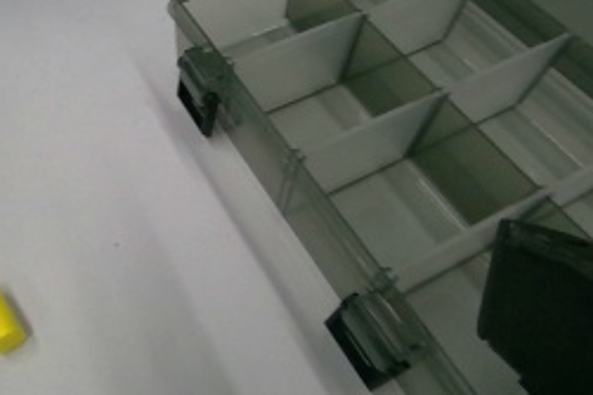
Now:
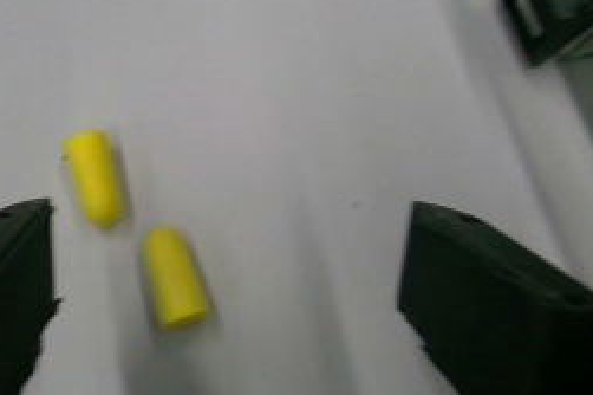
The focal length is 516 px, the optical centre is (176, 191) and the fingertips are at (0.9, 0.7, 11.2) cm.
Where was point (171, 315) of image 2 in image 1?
out of view
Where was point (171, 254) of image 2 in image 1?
out of view
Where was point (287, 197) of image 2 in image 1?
[71, 250]
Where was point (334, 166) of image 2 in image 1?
[99, 224]
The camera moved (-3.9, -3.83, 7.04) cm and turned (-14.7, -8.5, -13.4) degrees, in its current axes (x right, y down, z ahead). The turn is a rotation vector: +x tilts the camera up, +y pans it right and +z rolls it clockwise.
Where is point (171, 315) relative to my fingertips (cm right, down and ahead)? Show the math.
In image 1: out of view, so can't triangulate
Depth by eye ≈ 11.9 cm
Right of the camera = (x - centre x) · depth / focal length = (171 - 176) · 11.9 / 516 = -0.1 cm
Down from the camera = (y - centre y) · depth / focal length = (315 - 191) · 11.9 / 516 = 2.9 cm
From the fingertips = (right, down, depth) - fingertips = (-0.1, 2.9, 11.9) - (0.9, 0.7, 11.2) = (-1.0, 2.2, 0.7) cm
Between the fingers? no
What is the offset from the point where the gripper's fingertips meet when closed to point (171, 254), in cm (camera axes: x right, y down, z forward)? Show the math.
In image 1: out of view, so can't triangulate
Depth by eye ≈ 12.6 cm
Right of the camera = (x - centre x) · depth / focal length = (171 - 176) · 12.6 / 516 = -0.1 cm
Down from the camera = (y - centre y) · depth / focal length = (254 - 191) · 12.6 / 516 = 1.5 cm
From the fingertips = (right, down, depth) - fingertips = (-0.1, 1.5, 12.6) - (0.9, 0.7, 11.2) = (-1.0, 0.8, 1.4) cm
Between the fingers? maybe
